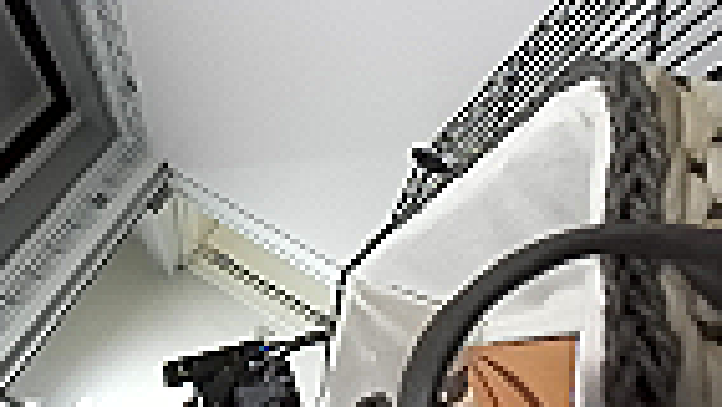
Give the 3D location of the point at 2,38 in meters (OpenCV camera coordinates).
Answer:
(-1.090, -0.504, 1.263)

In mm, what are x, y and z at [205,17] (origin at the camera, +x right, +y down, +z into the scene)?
(-325, -389, 906)

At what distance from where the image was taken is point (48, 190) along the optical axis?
1395 mm

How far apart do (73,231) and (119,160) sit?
288 mm

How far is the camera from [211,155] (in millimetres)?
1379

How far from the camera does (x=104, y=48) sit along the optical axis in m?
1.120

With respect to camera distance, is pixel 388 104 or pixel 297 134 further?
pixel 297 134

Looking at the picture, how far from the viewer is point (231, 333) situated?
2.795m

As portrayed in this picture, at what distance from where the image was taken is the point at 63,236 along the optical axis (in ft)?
4.546

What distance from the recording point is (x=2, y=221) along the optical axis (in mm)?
1316

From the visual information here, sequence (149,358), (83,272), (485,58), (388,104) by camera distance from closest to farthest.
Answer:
(485,58), (388,104), (83,272), (149,358)

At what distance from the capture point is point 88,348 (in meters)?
2.546

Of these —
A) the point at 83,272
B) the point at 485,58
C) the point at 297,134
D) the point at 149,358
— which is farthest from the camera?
the point at 149,358

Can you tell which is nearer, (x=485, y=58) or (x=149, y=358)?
(x=485, y=58)

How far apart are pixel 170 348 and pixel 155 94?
1.979 metres

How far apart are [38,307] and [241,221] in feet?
2.305

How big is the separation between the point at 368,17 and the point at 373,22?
1.2 centimetres

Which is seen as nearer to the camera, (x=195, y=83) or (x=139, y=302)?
(x=195, y=83)

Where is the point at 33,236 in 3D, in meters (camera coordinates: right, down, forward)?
(-1.046, 0.106, 1.337)

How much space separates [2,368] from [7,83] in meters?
0.897

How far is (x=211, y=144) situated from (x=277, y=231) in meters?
0.453

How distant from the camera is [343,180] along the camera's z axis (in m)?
1.180

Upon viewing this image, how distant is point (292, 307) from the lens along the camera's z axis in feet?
9.336
